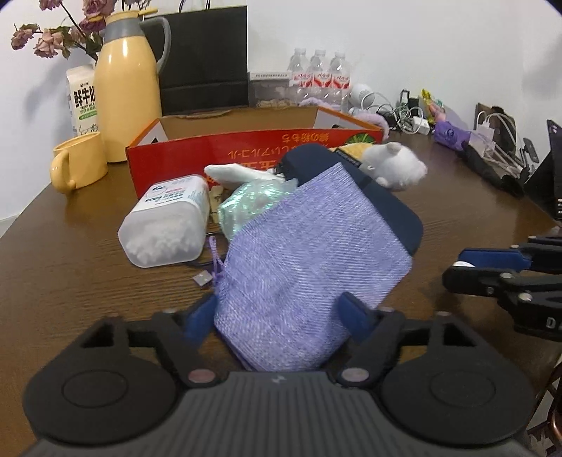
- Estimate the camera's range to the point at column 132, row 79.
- 0.36 metres.
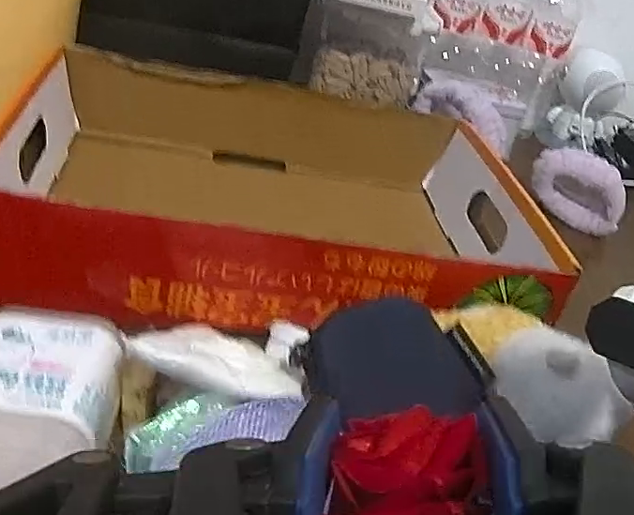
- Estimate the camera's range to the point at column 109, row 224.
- 0.31 metres.
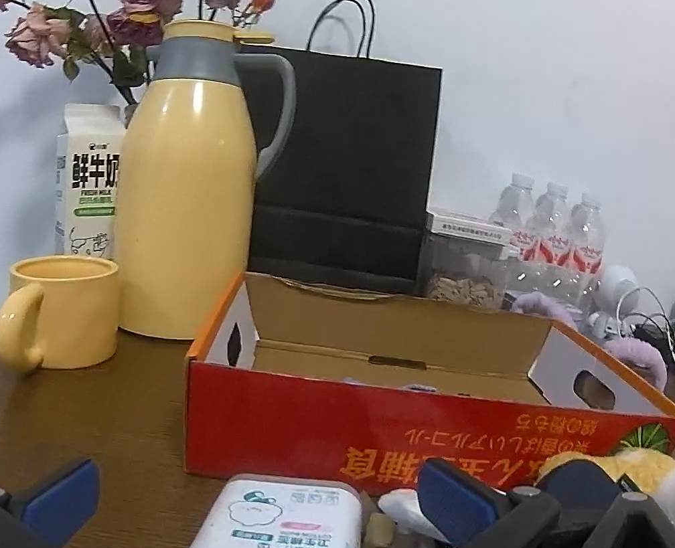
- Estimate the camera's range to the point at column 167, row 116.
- 0.42 metres.
